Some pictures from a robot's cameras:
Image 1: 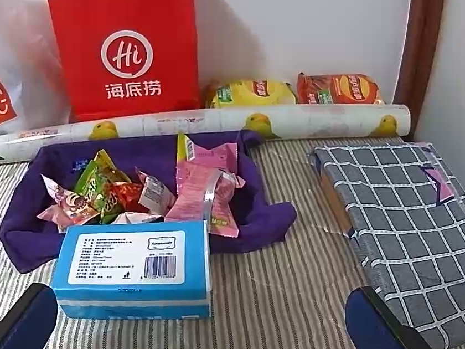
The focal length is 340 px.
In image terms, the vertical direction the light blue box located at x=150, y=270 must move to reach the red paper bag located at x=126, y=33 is up.
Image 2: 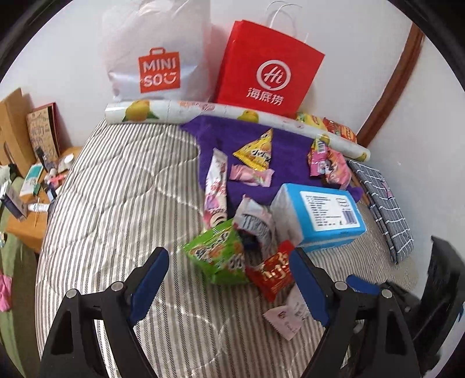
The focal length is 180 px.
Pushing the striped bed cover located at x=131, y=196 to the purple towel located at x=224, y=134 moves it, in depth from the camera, farther
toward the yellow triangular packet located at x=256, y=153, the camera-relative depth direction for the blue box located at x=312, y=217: farther
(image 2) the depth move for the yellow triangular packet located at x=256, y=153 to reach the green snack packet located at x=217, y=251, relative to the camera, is closer
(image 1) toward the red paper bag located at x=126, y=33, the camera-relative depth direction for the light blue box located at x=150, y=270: farther
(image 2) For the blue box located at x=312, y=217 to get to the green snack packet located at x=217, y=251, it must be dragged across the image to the left.
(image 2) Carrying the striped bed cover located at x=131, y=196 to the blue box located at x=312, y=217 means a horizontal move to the right in the frame.
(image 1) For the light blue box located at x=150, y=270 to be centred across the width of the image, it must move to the right.
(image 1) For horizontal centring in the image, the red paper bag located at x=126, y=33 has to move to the right.
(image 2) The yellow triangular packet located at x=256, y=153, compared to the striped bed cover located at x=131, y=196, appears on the right side in the image.
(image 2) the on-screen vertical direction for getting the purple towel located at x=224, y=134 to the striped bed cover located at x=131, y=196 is down
